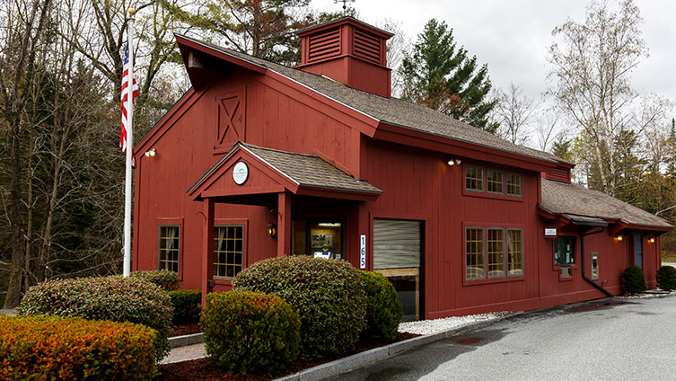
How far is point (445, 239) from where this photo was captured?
1260 centimetres

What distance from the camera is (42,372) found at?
4.44 metres

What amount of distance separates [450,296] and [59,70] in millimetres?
14808

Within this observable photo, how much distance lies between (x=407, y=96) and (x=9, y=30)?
69.9ft

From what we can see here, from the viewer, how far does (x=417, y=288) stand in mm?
11852

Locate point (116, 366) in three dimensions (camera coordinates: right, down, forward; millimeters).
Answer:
(-1933, 1529, 4771)

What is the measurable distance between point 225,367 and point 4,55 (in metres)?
14.7

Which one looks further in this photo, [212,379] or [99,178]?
[99,178]

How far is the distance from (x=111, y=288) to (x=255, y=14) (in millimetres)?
21214

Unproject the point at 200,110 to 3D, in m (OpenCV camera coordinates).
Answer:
(-3.36, -1.94, 13.51)

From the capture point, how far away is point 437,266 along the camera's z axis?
12293 millimetres

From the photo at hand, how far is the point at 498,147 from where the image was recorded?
1377cm

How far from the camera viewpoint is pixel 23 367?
14.7 ft

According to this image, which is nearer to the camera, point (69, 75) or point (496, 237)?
point (496, 237)

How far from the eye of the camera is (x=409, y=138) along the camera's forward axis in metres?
11.4

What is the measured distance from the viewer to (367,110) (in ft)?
36.2

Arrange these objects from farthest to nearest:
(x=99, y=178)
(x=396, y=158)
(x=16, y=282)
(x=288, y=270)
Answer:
(x=99, y=178) > (x=16, y=282) > (x=396, y=158) > (x=288, y=270)

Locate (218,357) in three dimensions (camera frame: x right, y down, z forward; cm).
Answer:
(-149, 208, 689)

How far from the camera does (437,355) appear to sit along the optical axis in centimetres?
878

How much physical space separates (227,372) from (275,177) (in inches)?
133

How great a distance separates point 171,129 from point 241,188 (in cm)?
531

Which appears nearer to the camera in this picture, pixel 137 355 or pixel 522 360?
pixel 137 355

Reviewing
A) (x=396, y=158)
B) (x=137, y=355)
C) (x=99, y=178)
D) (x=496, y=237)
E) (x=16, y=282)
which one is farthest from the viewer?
(x=99, y=178)
